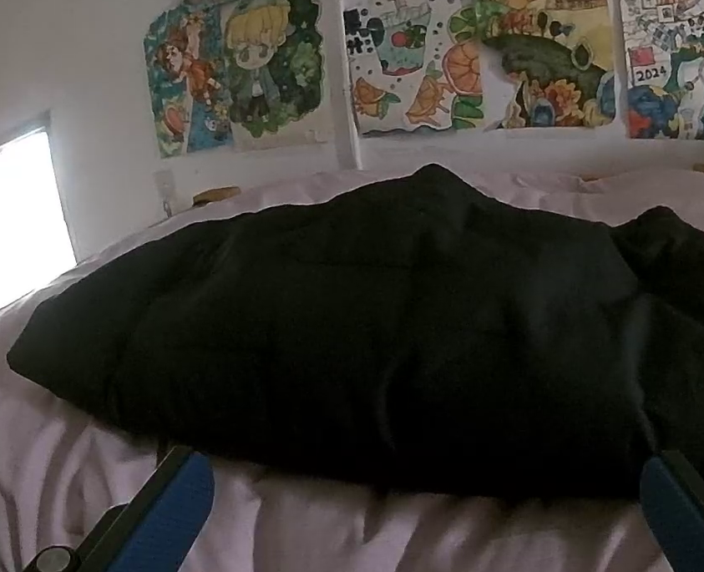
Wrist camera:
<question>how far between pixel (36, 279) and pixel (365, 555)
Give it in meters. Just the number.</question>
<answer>1.809</answer>
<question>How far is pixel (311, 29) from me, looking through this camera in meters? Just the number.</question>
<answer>0.966</answer>
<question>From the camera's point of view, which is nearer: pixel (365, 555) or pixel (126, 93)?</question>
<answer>pixel (365, 555)</answer>
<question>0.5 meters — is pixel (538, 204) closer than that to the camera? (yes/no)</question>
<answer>No.</answer>
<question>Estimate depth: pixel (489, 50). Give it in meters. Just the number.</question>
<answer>0.867</answer>
